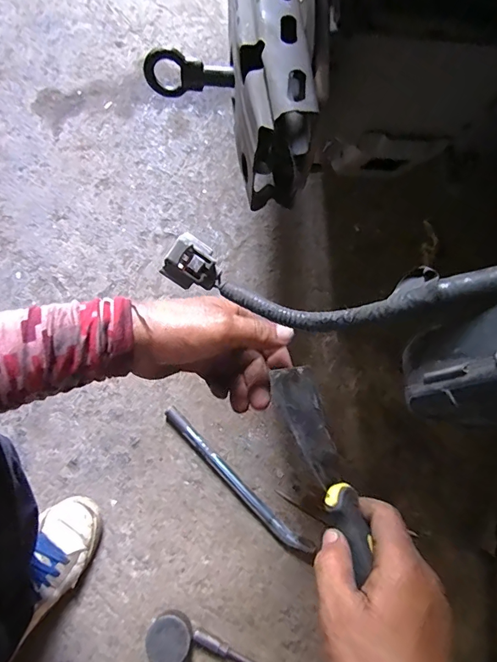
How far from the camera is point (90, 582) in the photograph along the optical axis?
0.60 m

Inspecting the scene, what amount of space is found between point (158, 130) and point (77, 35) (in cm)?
37.2

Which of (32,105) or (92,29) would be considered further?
(92,29)

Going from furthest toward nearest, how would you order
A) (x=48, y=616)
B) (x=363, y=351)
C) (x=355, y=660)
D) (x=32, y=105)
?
(x=32, y=105) → (x=363, y=351) → (x=48, y=616) → (x=355, y=660)

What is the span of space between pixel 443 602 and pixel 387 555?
0.04m

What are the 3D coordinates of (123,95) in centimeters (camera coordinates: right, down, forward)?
(-29.6, -56.2, 96.4)

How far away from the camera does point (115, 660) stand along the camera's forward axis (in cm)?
56.6

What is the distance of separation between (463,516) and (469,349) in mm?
670

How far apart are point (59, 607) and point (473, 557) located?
2.068ft

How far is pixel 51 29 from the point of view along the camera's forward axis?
1.01 metres

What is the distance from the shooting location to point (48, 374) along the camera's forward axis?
0.27m

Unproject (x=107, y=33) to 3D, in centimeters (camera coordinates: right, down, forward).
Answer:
(-36.3, -76.7, 104.3)

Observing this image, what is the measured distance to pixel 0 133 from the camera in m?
0.89

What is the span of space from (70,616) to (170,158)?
2.812 feet

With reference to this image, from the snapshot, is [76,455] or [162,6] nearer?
[76,455]

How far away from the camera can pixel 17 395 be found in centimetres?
26.7

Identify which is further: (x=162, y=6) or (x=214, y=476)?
(x=162, y=6)

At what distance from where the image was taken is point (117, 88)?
3.187 ft

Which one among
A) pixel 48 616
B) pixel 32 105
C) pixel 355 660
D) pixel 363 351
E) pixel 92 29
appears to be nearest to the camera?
pixel 355 660

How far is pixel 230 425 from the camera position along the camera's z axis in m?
0.69

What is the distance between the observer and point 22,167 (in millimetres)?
856

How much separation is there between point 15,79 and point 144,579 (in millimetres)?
1094

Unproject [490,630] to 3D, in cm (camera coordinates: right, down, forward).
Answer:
(35.5, 44.1, 59.6)
